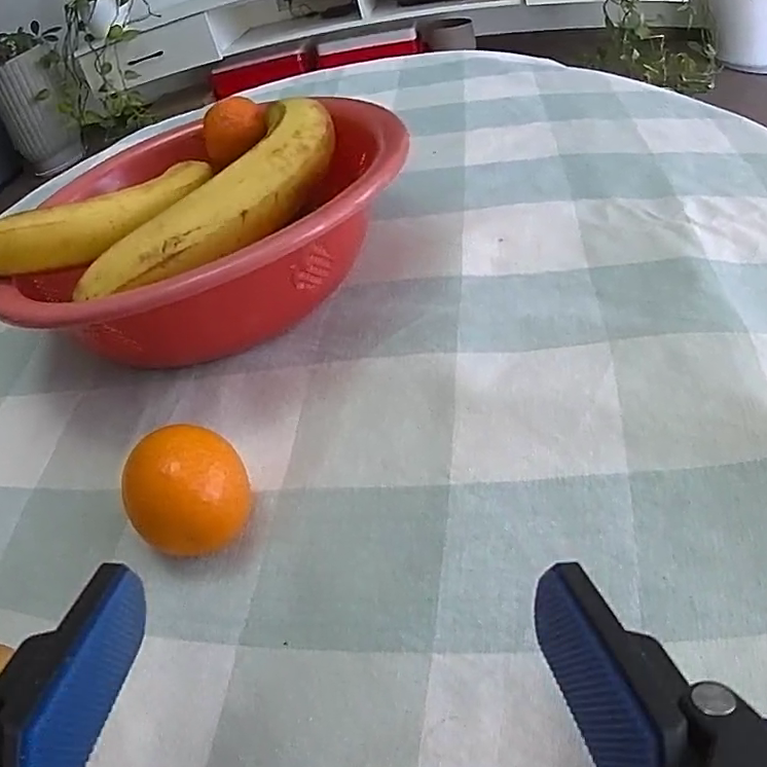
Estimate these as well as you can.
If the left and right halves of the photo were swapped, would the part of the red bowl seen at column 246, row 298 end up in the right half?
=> yes
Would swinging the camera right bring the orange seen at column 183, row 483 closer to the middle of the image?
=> no
